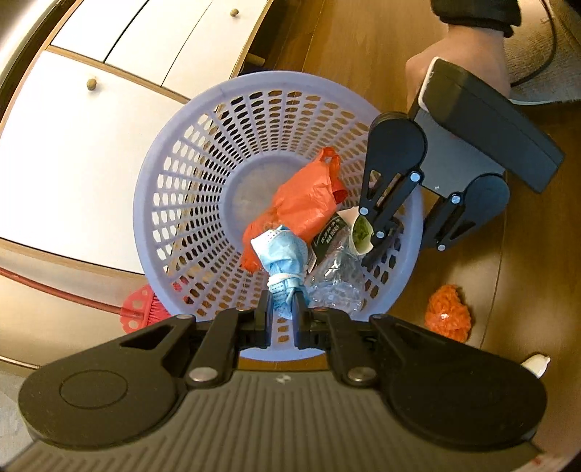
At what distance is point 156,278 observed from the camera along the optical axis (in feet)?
0.71

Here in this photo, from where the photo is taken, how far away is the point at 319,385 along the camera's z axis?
0.198 ft

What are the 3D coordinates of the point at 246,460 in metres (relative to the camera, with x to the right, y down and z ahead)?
(-0.008, 0.038, 0.038)

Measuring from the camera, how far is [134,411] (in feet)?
0.15

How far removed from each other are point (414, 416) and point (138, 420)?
0.06 metres

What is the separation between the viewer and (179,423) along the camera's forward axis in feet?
0.15

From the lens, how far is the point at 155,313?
0.66m

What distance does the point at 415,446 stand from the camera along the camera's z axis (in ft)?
0.12

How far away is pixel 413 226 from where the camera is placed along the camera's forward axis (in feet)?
0.67

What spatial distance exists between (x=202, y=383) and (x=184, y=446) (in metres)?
0.02

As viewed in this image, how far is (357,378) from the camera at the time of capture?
61 millimetres

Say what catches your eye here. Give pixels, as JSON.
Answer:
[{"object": "basket", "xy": [174, 203]}, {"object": "blue mask", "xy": [281, 254]}]

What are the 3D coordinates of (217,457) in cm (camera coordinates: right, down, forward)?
(-1.3, 3.8, 3.7)
